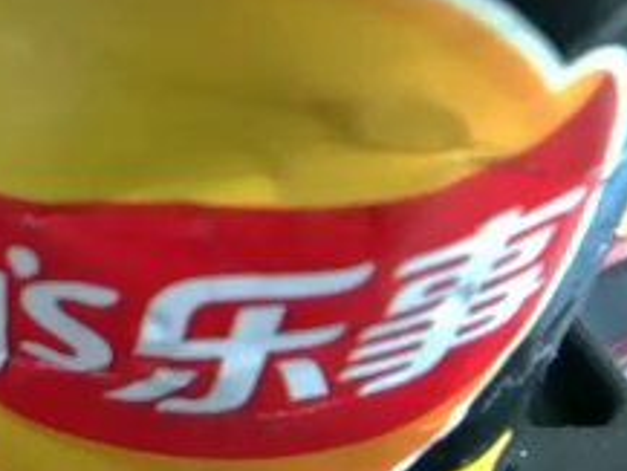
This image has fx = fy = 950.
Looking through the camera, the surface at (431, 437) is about 7 centimetres away.
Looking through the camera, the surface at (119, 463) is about 6 centimetres away.
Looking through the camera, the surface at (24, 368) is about 6 centimetres away.
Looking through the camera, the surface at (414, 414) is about 6 centimetres away.
